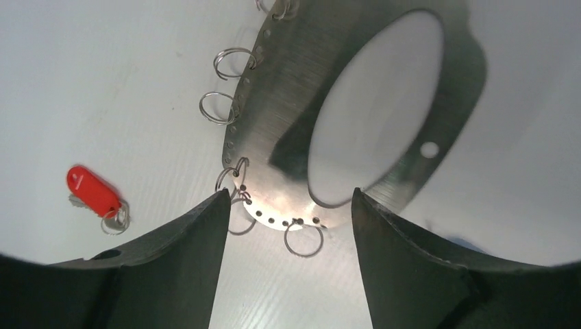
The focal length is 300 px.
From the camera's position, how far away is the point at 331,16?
155 millimetres

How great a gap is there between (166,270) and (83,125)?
18.4cm

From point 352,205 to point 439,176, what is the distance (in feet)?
0.170

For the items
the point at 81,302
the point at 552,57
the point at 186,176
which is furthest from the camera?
the point at 186,176

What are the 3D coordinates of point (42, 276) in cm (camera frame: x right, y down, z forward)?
(-3.5, 1.6, 4.1)

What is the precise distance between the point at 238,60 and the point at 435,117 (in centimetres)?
11.4

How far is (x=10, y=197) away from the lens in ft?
0.785

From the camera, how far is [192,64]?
17.9 cm

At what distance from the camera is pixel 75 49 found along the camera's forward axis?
0.640 ft

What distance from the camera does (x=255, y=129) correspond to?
0.586 ft

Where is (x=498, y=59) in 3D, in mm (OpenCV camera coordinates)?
(100, -51, 143)

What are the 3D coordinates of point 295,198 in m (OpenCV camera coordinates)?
(0.002, 0.021, 0.182)

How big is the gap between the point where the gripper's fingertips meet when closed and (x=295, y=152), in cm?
3.6

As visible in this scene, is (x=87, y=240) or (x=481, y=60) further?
(x=87, y=240)

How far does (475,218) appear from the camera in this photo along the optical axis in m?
0.161

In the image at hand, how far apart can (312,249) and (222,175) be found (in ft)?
0.243

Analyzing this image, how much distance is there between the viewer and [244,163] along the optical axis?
18.5cm

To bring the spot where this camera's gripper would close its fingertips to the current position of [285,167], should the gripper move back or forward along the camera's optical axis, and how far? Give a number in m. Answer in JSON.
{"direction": "forward", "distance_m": 0.030}

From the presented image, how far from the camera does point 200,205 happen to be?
0.123 metres

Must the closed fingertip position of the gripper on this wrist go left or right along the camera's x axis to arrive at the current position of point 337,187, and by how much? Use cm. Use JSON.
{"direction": "right", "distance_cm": 2.8}

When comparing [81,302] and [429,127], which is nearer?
[81,302]

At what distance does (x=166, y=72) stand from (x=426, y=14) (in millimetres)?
151

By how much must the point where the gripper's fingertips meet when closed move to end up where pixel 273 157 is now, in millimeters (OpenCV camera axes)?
(-11, -21, 30)

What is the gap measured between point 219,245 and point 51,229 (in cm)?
19.7

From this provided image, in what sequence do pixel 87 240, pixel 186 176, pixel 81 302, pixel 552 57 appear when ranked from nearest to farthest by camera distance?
pixel 81 302, pixel 552 57, pixel 186 176, pixel 87 240

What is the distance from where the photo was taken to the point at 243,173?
0.612 ft

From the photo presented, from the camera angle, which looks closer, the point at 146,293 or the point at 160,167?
the point at 146,293
